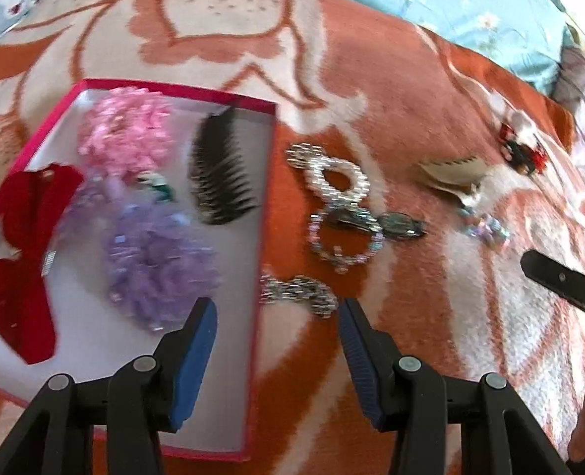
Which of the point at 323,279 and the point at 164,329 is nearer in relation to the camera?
the point at 164,329

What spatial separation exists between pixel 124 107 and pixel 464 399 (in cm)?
28.0

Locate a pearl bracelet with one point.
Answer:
(333, 174)

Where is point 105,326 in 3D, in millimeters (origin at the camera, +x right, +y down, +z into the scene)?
(-117, 58, 161)

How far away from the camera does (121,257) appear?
15.4 centimetres

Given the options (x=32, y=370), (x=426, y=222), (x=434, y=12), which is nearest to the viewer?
(x=32, y=370)

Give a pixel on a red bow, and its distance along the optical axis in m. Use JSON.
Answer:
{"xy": [26, 259], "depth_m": 0.140}

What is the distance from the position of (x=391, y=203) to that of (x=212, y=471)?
26.4 centimetres

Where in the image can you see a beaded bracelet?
(343, 239)

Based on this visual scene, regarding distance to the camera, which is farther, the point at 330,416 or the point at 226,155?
the point at 226,155

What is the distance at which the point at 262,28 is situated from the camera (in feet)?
1.220

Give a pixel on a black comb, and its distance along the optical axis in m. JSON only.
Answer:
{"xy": [219, 169], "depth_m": 0.224}

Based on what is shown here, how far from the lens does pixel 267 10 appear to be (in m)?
0.379

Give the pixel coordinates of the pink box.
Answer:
[264,194]

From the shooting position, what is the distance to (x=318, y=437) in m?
0.169

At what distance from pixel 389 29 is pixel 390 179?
1.114 feet

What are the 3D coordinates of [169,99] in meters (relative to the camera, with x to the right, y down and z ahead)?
(-0.119, -0.135, 0.260)

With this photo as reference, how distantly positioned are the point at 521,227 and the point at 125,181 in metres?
0.415

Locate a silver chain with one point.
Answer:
[301,293]

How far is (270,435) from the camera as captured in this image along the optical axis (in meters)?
0.161

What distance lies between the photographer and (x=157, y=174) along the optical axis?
0.213 meters

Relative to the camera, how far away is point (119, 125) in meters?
0.201

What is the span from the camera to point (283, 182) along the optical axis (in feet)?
0.894
